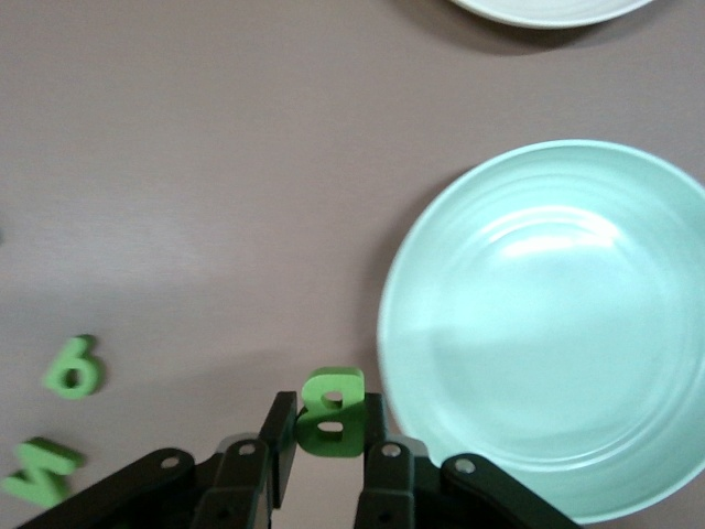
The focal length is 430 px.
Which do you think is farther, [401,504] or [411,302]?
[411,302]

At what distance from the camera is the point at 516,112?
0.240 meters

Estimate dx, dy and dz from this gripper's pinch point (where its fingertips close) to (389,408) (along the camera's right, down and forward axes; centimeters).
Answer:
(2.9, 1.7, 7.8)

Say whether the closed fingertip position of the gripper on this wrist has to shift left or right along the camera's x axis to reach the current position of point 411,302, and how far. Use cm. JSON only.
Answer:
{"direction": "right", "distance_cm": 4.0}

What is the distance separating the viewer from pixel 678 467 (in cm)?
22.5

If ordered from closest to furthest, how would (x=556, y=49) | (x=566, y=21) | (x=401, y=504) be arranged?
(x=401, y=504)
(x=566, y=21)
(x=556, y=49)

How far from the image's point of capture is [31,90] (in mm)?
233

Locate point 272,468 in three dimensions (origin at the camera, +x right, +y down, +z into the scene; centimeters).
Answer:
(-2.5, 5.9, 12.5)

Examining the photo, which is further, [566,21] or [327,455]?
[566,21]

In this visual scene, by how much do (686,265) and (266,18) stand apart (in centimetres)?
26.8

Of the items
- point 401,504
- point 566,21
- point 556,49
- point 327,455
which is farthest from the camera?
point 556,49

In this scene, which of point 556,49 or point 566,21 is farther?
point 556,49

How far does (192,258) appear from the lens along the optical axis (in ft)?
0.783

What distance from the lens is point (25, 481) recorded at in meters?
0.236

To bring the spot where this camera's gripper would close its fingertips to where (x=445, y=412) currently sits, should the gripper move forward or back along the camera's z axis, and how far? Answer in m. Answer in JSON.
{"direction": "forward", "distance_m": 0.068}

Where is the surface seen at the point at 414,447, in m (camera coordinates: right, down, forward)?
(0.023, 0.071, 0.169)

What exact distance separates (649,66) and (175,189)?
0.905ft

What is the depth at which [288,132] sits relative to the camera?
237 mm

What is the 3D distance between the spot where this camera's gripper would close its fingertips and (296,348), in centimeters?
8.3

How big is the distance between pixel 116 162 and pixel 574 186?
0.251 metres

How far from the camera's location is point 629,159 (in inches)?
8.56

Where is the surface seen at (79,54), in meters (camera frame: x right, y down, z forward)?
(-0.152, -0.118, 0.233)

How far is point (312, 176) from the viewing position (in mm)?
238

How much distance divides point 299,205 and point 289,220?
10 mm

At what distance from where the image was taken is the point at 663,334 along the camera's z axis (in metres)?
0.238

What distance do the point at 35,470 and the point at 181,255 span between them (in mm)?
143

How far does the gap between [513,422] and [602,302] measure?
0.275 feet
